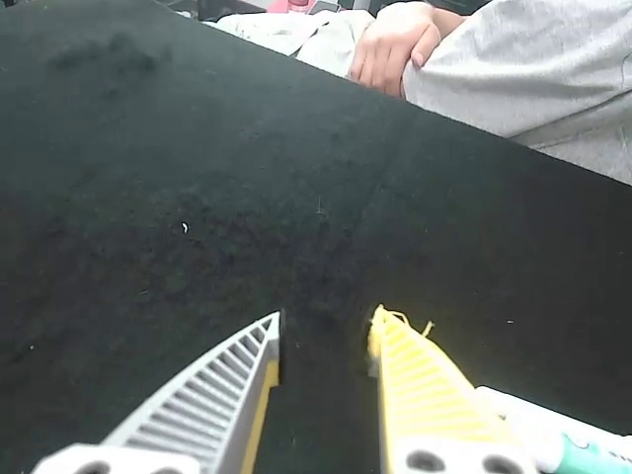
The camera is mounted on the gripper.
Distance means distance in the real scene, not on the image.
Q: What is the direct line distance between pixel (577, 129) and pixel (80, 151)?
A: 17.1 inches
Q: What is the direct line distance between pixel (475, 249) and pixel (77, 432)?
A: 10.4 inches
Q: What is the direct line distance between pixel (231, 116) and pixel (305, 304)?
A: 7.4 inches
Q: Say which is nearer to the lens: pixel (286, 125) or pixel (80, 151).
A: pixel (80, 151)
Q: Okay, how far behind pixel (305, 304) does pixel (577, 129) sit?
A: 6.7 inches
Q: Are the camera and pixel (77, 432) less than 10 inches apart?
A: yes
